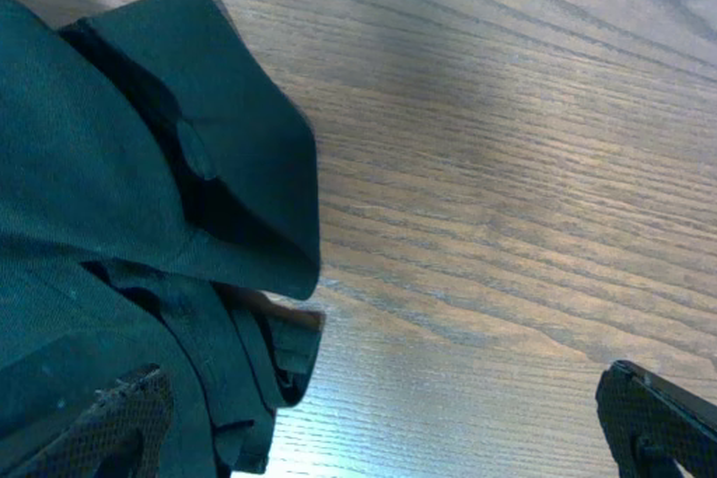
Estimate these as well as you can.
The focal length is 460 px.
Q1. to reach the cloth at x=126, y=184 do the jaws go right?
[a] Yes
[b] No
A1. [b]

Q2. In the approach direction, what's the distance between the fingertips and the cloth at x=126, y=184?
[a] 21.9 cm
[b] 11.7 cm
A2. [b]

